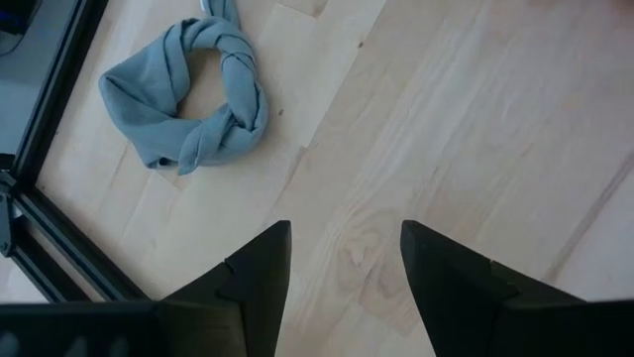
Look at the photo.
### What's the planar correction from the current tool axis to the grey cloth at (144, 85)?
6.8 in left, 1.5 in up

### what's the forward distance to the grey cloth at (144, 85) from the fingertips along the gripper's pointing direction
8.3 in

